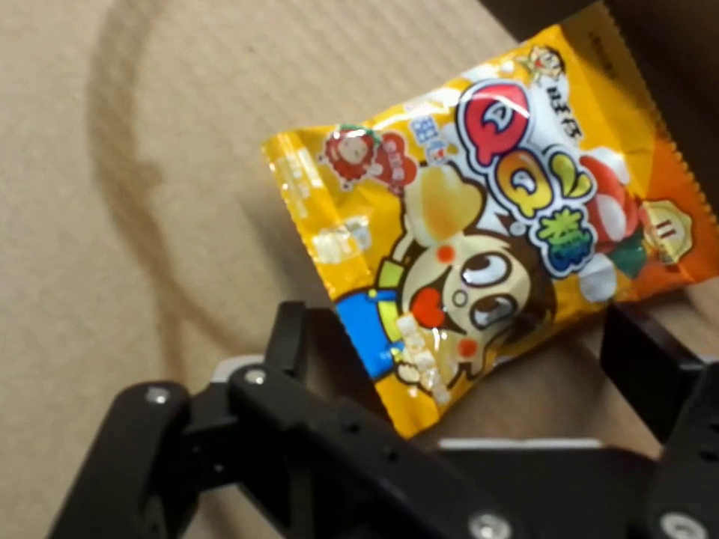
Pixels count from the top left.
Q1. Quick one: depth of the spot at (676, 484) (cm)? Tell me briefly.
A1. Looks like 7.7 cm.

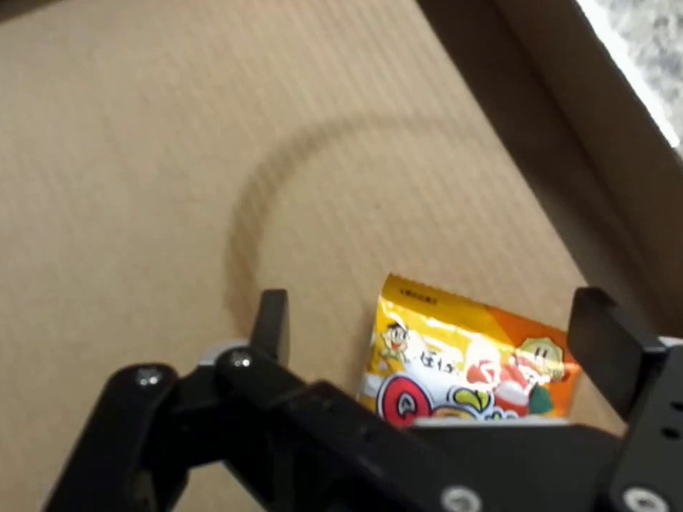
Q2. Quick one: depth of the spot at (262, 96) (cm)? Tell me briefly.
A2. Looks like 24.2 cm.

